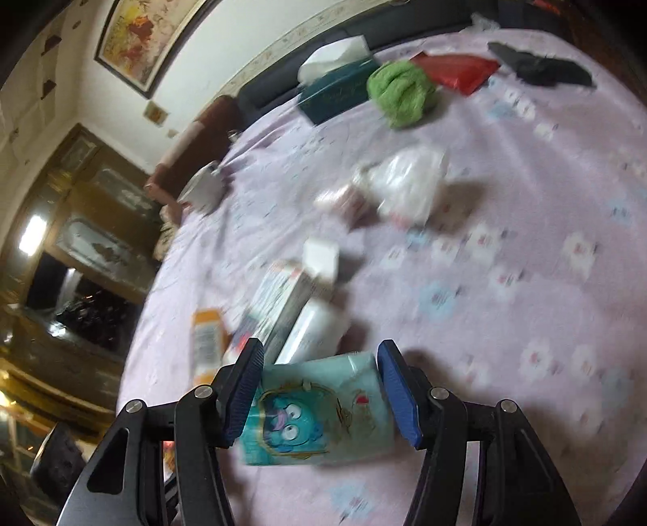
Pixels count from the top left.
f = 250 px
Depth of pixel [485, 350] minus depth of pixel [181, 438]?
around 4.9 centimeters
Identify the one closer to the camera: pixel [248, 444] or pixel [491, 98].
pixel [248, 444]
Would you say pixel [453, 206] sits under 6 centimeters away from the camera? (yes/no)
no
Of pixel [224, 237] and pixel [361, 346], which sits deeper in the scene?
pixel [224, 237]
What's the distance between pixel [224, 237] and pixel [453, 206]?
around 29.6 centimeters
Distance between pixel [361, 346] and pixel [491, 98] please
around 27.0 centimeters
